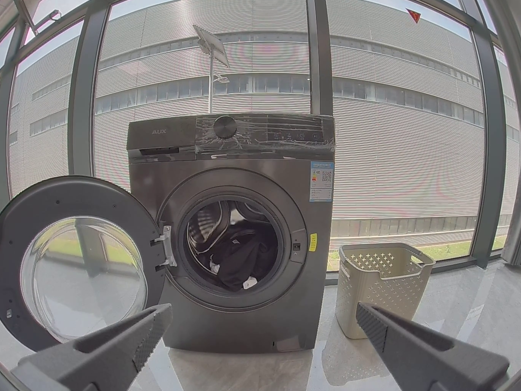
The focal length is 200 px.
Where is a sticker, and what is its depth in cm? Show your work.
Position in the image: (322, 171)
Opposite edges: (320, 201), (322, 162)
Size in the image = sqrt((322 - 320)^2 + (201 - 162)^2) = 39 px
Actual size ≈ 10.8 cm
Depth = focal length * actual size / size in the image = 200 * 10.8 / 39 = 55.4 cm
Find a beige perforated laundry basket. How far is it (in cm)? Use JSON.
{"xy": [393, 263], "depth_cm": 85.5}
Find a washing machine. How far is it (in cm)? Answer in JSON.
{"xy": [238, 189], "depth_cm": 52.9}
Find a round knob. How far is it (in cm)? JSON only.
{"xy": [225, 126], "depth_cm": 47.8}
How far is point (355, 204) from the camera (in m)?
1.054
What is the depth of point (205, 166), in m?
0.506
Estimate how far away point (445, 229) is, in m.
1.108
